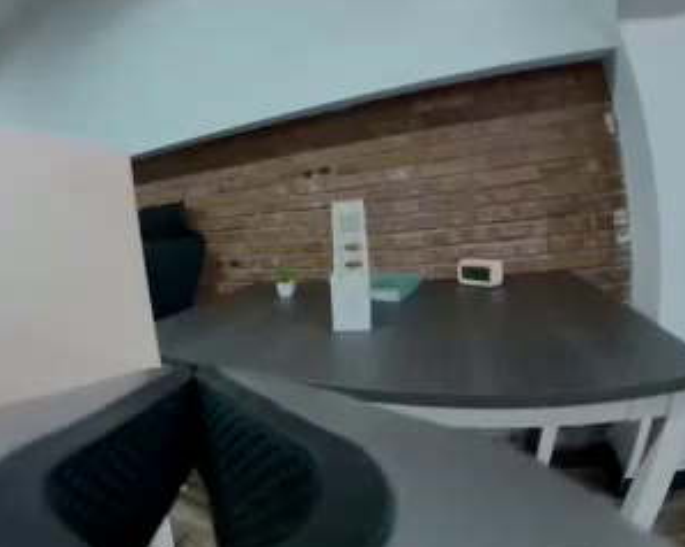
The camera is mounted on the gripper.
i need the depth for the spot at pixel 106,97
approximately 1.416 m
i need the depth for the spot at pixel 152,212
approximately 1.470 m
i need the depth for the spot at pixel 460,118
approximately 1.210 m
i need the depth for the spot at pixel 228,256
approximately 1.532 m
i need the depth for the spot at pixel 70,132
approximately 1.538 m
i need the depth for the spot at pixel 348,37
approximately 1.107 m
